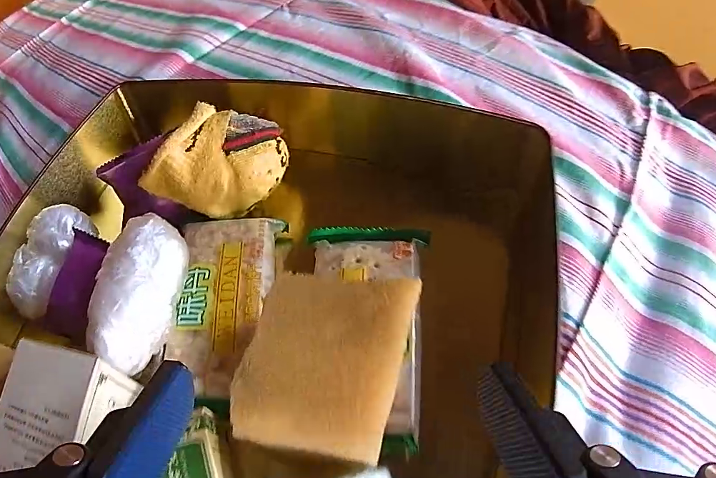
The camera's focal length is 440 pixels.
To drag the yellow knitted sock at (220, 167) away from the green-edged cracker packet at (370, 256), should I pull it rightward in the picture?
no

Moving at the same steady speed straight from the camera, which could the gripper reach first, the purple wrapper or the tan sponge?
the tan sponge

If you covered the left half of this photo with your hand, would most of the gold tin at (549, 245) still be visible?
yes

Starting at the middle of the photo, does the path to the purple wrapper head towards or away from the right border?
away from

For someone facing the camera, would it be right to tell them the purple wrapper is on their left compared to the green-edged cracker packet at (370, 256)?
no

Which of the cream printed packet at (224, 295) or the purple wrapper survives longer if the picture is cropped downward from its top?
the cream printed packet

